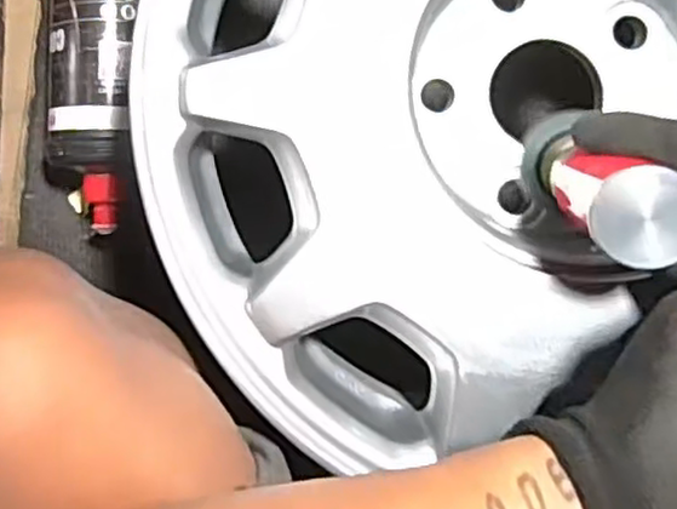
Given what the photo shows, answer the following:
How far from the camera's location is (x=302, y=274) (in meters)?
0.388

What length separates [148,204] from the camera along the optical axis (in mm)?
371

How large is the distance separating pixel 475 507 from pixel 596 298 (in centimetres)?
14.0

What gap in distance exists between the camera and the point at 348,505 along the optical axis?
11.64 inches

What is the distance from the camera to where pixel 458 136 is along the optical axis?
0.437 m

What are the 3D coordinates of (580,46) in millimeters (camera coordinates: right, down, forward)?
(126, -114, 441)

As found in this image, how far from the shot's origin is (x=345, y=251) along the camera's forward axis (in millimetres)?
388

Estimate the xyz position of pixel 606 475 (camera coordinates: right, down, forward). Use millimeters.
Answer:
(85, 70, 307)

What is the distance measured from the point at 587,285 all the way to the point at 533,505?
0.421 ft

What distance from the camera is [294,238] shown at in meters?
0.394

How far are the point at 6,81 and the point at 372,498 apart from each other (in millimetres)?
410

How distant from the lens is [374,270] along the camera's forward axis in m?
0.391

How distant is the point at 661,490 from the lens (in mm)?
305

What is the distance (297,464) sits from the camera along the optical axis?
407 mm

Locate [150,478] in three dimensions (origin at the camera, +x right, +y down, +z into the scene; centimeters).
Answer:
(-7.3, 8.3, 30.8)
